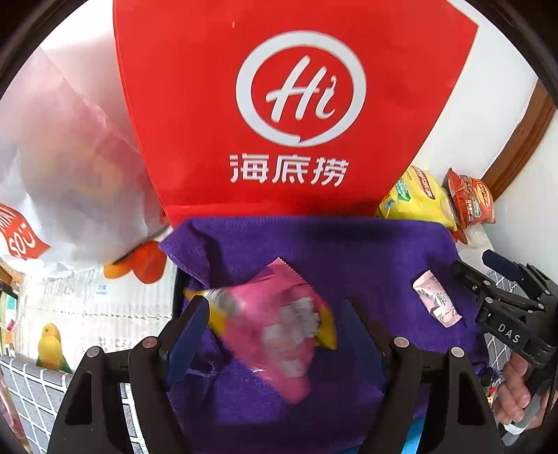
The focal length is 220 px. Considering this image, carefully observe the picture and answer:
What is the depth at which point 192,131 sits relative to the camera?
0.396 ft

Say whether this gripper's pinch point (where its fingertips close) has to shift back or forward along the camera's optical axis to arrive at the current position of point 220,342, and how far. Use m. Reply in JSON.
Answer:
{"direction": "forward", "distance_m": 0.029}

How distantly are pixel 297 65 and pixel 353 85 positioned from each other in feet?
0.13

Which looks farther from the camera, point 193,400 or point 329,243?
point 329,243

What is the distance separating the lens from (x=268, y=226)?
0.656 ft

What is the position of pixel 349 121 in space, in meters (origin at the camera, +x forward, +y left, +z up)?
(0.126, -0.052, 0.084)

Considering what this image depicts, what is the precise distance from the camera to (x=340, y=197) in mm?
192

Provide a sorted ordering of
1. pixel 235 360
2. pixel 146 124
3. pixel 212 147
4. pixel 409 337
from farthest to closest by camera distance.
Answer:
pixel 409 337, pixel 235 360, pixel 212 147, pixel 146 124

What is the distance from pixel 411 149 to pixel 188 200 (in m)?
0.20

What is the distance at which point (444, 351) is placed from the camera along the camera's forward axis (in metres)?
0.16

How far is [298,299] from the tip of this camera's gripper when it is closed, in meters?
0.01

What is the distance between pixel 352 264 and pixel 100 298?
0.891 feet

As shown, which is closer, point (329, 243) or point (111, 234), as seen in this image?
point (111, 234)

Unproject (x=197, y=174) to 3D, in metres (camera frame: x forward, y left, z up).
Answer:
(0.153, 0.060, 0.053)

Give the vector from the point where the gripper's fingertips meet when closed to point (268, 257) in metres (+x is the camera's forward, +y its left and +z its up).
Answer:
(0.077, 0.006, 0.020)

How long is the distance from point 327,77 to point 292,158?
0.222 ft

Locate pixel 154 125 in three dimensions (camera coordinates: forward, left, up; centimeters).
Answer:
(10.8, 7.8, 7.6)

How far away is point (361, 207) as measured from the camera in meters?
0.21

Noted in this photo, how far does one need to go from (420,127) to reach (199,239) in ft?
0.69

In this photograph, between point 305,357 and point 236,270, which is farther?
point 236,270

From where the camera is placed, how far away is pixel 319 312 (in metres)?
0.14

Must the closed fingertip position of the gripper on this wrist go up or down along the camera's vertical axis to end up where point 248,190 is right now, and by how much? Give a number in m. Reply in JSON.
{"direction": "up", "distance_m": 0.079}

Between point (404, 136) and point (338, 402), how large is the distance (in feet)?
0.75

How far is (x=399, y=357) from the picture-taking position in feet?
0.20

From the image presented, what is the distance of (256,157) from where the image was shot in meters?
0.15

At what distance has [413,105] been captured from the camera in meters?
0.11

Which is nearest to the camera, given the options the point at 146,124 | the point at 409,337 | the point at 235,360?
the point at 146,124
